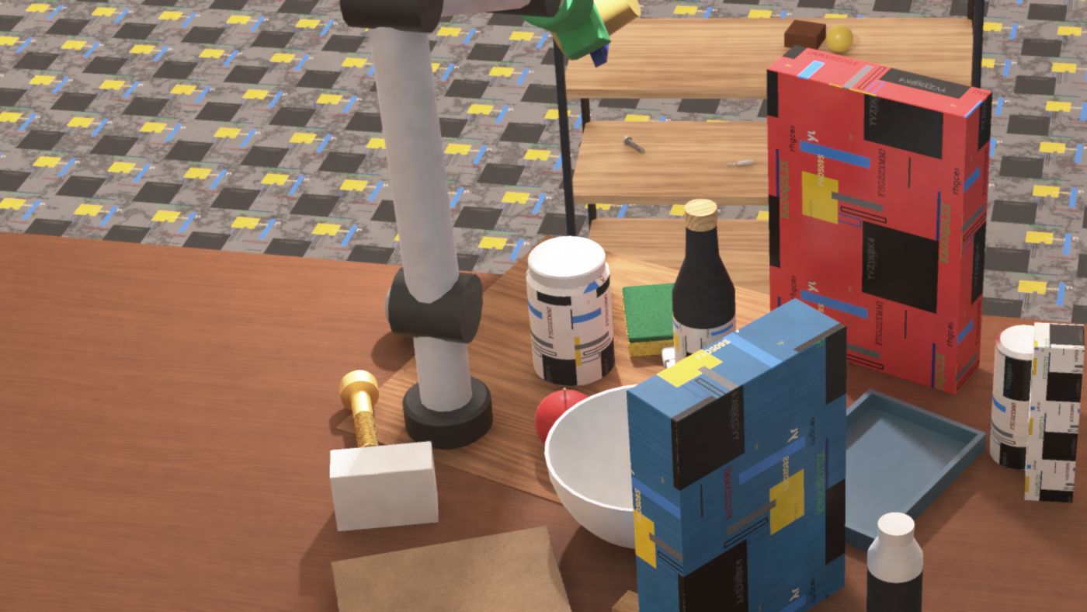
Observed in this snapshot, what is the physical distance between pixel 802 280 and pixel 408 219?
42.8 cm

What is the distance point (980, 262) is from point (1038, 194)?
84.78 inches

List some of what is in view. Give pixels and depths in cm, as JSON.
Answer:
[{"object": "bolt", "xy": [361, 405], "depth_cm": 222.4}]

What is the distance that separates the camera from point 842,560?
1.98 meters

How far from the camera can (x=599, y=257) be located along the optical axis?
2223 millimetres

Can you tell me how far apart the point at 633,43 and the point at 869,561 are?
1819mm

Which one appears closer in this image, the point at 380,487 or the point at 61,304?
the point at 380,487

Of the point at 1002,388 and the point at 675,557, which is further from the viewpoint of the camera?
the point at 1002,388

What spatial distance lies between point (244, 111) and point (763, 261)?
4.718 feet

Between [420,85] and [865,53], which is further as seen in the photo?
[865,53]

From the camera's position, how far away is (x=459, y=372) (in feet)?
7.14

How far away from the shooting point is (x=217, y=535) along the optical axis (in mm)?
2118

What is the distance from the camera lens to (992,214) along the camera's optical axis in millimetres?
4216

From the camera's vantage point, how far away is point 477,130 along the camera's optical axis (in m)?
4.61

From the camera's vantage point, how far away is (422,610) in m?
1.97

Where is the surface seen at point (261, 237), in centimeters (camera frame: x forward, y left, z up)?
(432.5, 53.7, 13.1)

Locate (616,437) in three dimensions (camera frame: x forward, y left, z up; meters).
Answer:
(2.134, -0.069, -0.124)

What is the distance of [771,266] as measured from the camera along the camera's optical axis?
2272 mm
